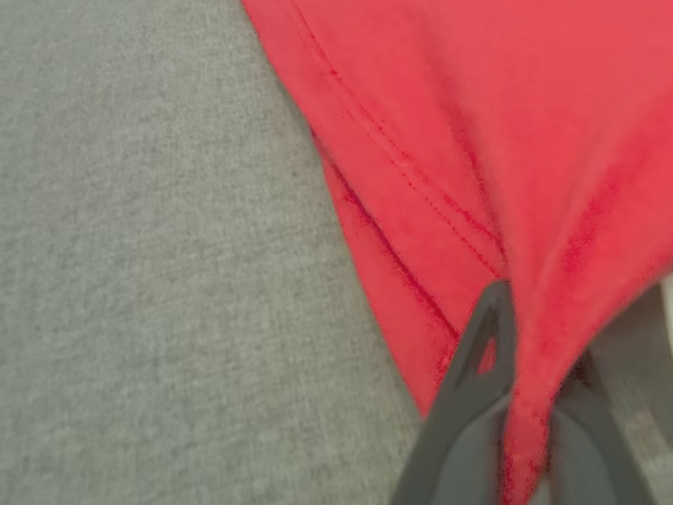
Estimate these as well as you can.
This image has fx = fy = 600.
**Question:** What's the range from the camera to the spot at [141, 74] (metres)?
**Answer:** Close to 0.207 m.

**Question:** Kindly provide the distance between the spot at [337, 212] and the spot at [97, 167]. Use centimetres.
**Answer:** About 7.1 cm.

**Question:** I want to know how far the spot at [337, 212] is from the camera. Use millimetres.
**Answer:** Around 152 mm.

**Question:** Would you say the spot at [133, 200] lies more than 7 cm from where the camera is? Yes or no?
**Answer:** yes

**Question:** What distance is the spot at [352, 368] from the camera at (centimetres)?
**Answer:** 12.7 cm.

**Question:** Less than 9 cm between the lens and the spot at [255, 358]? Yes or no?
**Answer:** no

